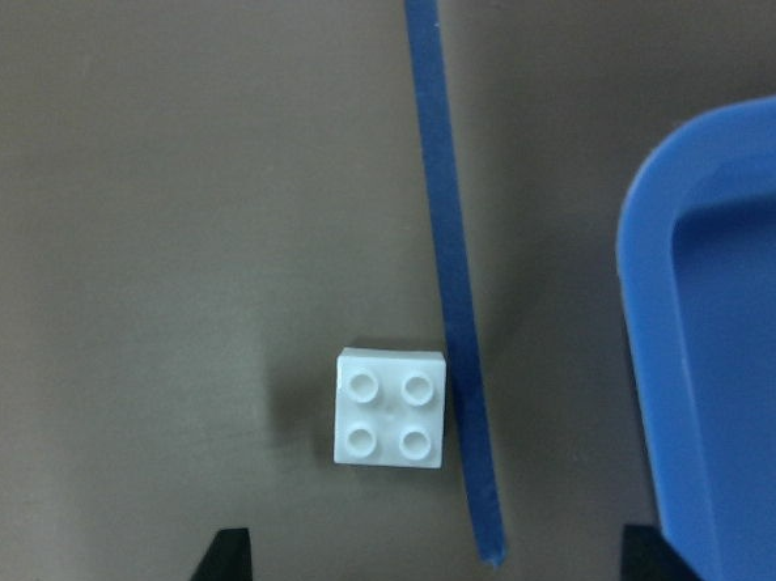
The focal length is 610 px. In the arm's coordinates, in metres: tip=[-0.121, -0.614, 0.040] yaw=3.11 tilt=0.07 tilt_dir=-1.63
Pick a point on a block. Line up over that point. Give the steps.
Block: pixel (390, 391)
Going straight down, the gripper lands at: (430, 485)
Offset right in the image ≈ -0.012 m
Offset up in the image ≈ 0.035 m
Image right, in the arm's axes = (cos(yaw), sin(yaw)) = (cos(3.11), sin(3.11)) = (-1.000, 0.032)
Image up, in the arm's axes = (-sin(yaw), cos(yaw)) = (-0.032, -1.000)
Move = offset right × image right + offset up × image up = -0.012 × (-1.000, 0.032) + 0.035 × (-0.032, -1.000) = (0.011, -0.035) m
New position = tip + move = (-0.121, -0.614) + (0.011, -0.035) = (-0.110, -0.649) m
Distance to move = √(0.011² + (-0.035)²) = 0.037 m
Already lined up (within 0.02 m)? 0.037 ≥ 0.02, so no
